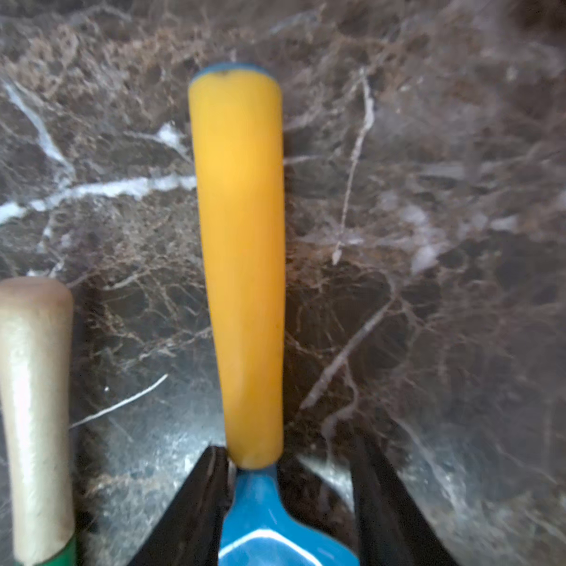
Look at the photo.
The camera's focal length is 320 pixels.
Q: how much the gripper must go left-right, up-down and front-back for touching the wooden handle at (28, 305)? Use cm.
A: 8 centimeters left, 4 centimeters up and 2 centimeters forward to reach the wooden handle at (28, 305).
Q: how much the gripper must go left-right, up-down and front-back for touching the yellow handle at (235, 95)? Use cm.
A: 2 centimeters left, 9 centimeters up and 3 centimeters forward to reach the yellow handle at (235, 95).
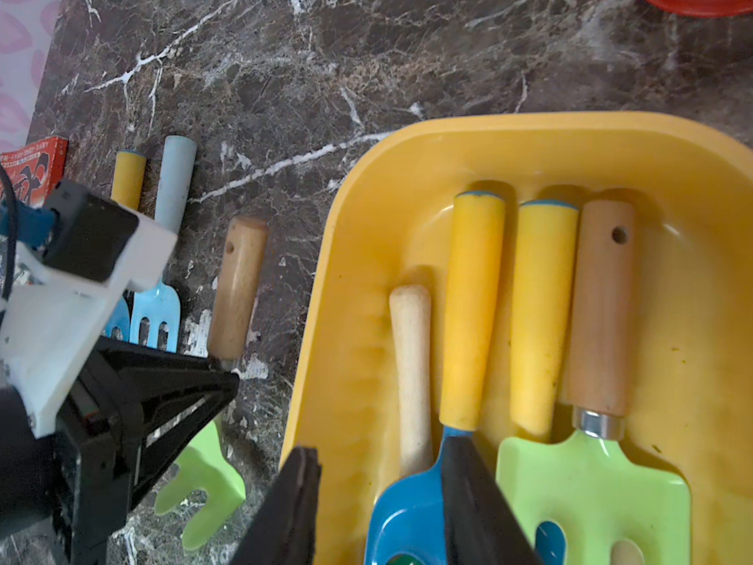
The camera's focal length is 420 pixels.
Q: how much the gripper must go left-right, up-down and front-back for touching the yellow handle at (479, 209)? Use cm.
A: 5 centimeters right, 1 centimeter up and 12 centimeters forward to reach the yellow handle at (479, 209).
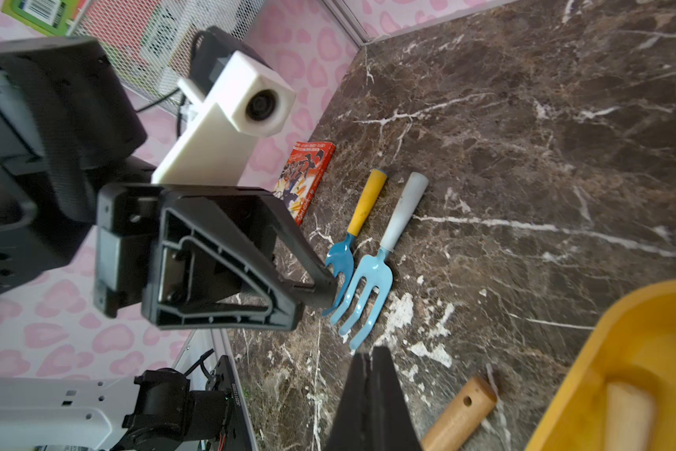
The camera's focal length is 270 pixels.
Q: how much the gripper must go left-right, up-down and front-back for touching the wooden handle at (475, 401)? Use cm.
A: 8 centimeters right, 13 centimeters down and 6 centimeters forward to reach the wooden handle at (475, 401).
